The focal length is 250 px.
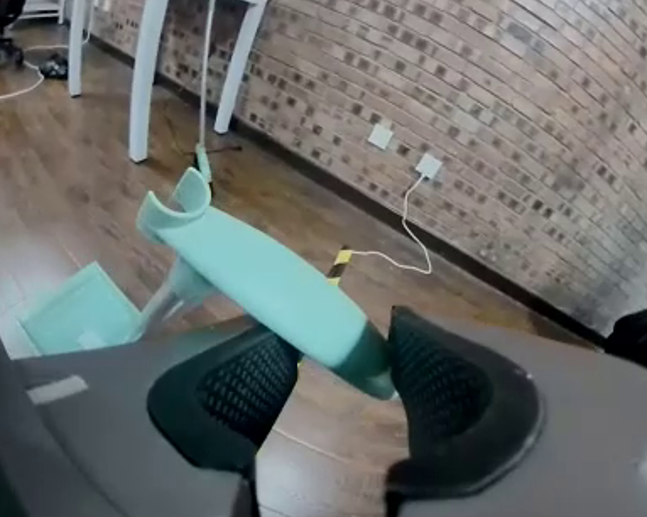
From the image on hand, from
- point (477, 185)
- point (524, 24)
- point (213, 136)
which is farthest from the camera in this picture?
point (213, 136)

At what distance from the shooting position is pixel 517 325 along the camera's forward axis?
1.141m

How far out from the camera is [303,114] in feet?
3.521

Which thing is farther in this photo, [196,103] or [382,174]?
[196,103]

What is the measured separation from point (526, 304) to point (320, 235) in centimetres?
126.5

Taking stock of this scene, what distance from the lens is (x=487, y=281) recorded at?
1.266 m

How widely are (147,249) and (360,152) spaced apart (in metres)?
0.936

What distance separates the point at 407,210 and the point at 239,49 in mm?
1132

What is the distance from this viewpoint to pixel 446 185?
1.041 meters

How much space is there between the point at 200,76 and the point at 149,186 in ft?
2.677

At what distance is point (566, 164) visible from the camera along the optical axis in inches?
30.25

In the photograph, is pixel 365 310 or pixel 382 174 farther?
pixel 382 174

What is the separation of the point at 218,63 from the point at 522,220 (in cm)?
176.1

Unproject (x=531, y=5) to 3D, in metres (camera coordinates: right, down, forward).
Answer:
(0.777, -0.871, 0.449)

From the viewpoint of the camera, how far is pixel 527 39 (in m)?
0.540

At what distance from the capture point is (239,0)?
80.0 cm

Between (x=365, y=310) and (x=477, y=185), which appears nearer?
(x=365, y=310)

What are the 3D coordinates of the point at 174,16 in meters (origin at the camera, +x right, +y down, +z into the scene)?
(-0.927, -1.325, 0.935)

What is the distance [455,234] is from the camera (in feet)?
3.863

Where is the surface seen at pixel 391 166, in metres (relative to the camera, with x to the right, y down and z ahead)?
(0.312, -0.414, 1.084)

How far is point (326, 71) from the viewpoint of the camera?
908 mm

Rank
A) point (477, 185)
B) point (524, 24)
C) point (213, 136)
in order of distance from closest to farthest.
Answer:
point (524, 24) → point (477, 185) → point (213, 136)

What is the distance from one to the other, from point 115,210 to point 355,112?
101.4 cm
